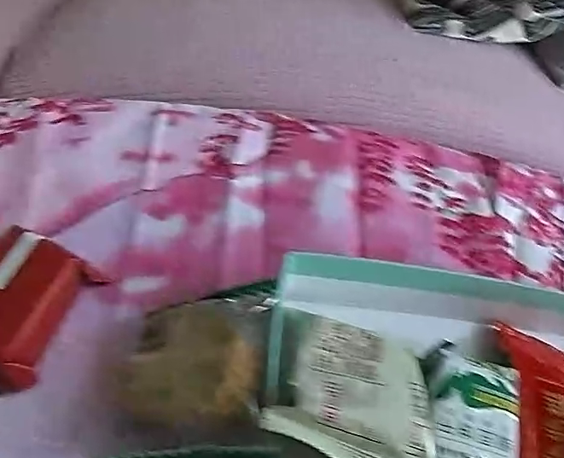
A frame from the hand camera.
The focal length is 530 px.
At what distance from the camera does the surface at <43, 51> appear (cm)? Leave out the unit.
41.6
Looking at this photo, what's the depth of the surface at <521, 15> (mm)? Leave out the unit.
462
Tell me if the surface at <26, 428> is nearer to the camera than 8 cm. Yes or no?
No
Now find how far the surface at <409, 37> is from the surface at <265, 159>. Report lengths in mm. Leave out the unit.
242
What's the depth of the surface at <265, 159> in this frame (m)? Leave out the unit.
0.321
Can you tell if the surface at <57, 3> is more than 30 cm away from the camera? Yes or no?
Yes
